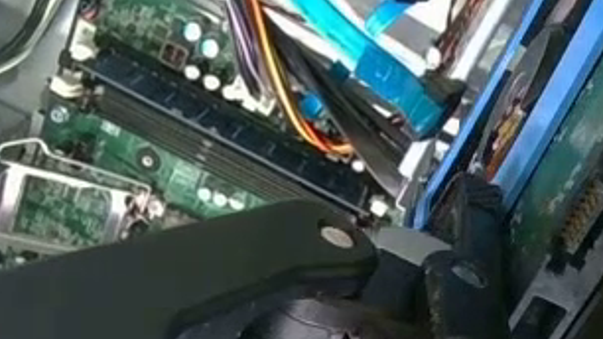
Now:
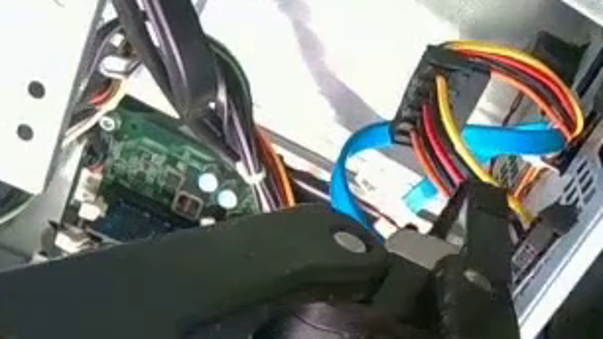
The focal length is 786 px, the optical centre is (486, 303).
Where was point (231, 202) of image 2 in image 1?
[214, 51]
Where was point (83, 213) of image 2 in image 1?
[77, 56]
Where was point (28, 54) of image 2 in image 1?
out of view
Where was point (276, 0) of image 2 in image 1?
out of view
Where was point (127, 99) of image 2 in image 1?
out of view
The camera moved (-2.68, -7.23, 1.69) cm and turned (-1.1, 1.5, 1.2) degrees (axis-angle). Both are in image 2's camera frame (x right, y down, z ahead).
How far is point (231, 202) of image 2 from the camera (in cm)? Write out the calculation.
In image 1: (214, 51)
Lens distortion: small
With the camera's turn undone = (214, 51) rotated by (1.1, -1.5, -1.2) degrees = (183, 38)
Shift in y = 38 - 202 = -164 px
Pixels from centre = 38 - 303 = -265 px
Depth = (focal length * move down - pixels from centre * move ahead) / shift = (786 * (-7.23) - (-265) * 1.69) / (-164) = (-5682.78 - (-447.85)) / (-164) = -5234.93 / (-164) = 31.9 cm
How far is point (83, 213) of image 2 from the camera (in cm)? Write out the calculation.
In image 1: (77, 56)
Lens distortion: small
With the camera's turn undone = (77, 56) rotated by (1.1, -1.5, -1.2) degrees = (42, 45)
Shift in y = 45 - 213 = -168 px
Pixels from centre = 45 - 303 = -258 px
Depth = (focal length * move down - pixels from centre * move ahead) / shift = (786 * (-7.23) - (-258) * 1.69) / (-168) = (-5682.78 - (-436.02)) / (-168) = -5246.76 / (-168) = 31.2 cm
